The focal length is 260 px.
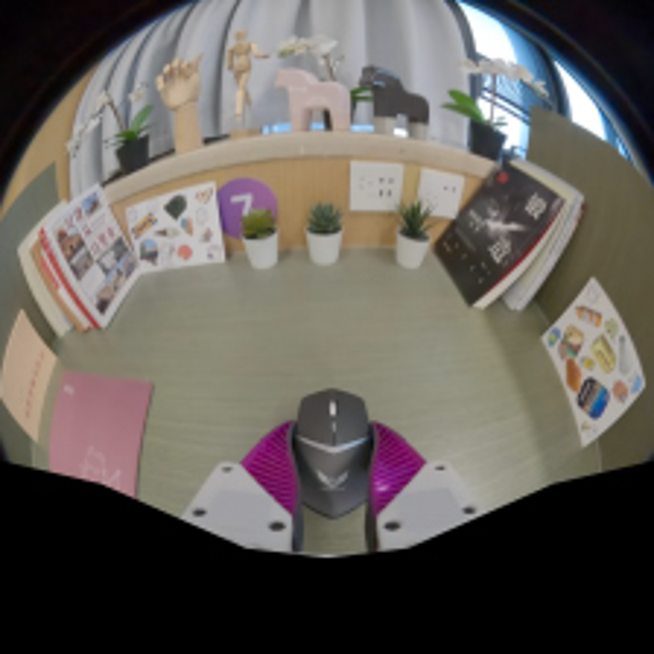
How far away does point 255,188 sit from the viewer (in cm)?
36.6

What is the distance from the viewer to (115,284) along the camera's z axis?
1.156 ft

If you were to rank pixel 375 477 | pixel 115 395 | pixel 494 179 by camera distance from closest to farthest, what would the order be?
1. pixel 375 477
2. pixel 115 395
3. pixel 494 179

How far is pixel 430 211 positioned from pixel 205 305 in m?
0.415

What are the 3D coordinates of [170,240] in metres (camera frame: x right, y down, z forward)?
(-0.296, -0.161, 0.397)

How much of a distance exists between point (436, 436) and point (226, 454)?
21.3 cm

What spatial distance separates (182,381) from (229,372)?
0.209ft

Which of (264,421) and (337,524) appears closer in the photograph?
(337,524)

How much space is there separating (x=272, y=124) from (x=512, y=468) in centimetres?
91.5

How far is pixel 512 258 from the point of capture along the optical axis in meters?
0.290

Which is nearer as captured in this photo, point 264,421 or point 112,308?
point 264,421

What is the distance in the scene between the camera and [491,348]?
30.2 centimetres

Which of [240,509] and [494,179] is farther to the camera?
[494,179]

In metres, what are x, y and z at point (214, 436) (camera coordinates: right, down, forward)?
(-0.116, 0.113, 0.227)

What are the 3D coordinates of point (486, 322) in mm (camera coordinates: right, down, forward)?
(241, -5, 335)

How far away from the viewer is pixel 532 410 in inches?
9.13

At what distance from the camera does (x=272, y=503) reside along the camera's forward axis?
0.071 meters

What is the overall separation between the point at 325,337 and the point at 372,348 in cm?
5.9

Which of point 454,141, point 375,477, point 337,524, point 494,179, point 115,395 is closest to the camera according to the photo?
point 375,477

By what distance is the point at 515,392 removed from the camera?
0.252 metres

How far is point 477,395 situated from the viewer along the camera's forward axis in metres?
0.256

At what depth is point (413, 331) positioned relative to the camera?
32.5 centimetres

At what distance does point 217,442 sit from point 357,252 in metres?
0.377
